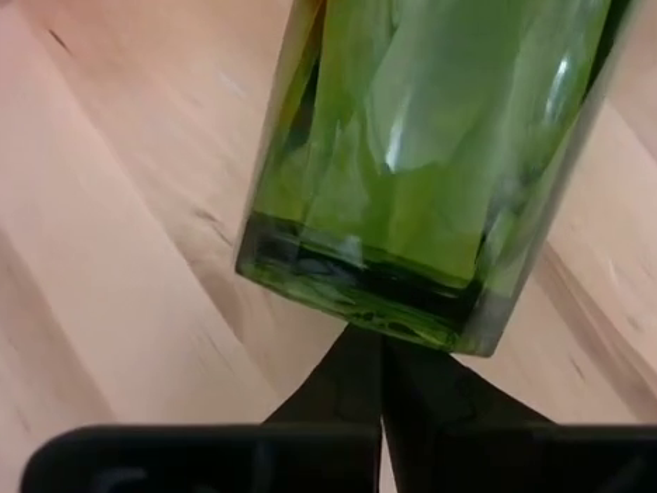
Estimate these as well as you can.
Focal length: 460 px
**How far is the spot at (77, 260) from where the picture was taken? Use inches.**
5in.

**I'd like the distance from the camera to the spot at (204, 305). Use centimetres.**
14cm.

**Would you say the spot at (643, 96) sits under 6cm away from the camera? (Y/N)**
N.

